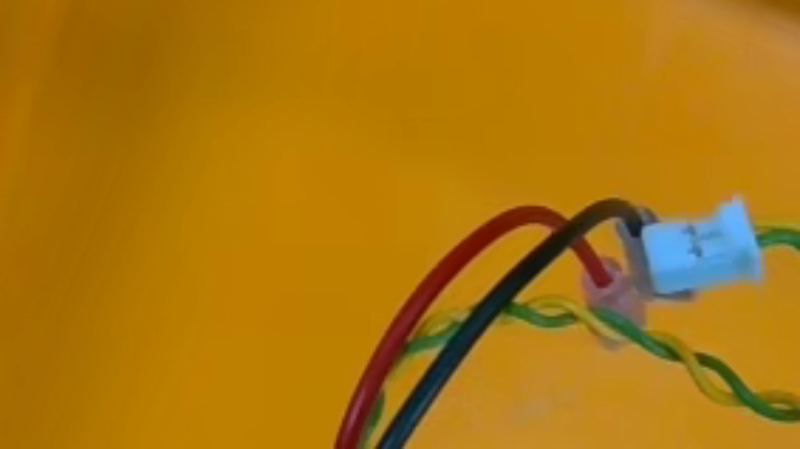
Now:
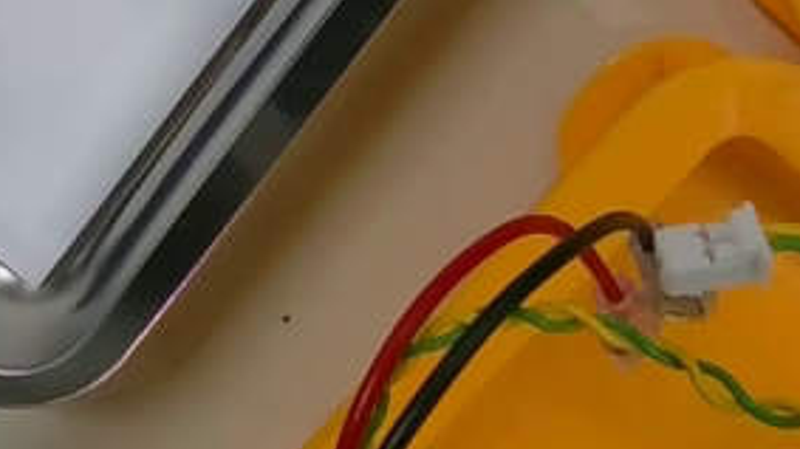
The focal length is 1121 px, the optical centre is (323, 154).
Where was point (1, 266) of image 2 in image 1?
out of view
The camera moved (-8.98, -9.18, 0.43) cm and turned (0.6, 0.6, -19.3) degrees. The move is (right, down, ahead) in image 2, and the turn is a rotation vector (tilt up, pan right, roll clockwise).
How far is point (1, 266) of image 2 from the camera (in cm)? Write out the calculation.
Match in image 1: out of view, so can't triangulate
Depth ≈ 28.8 cm
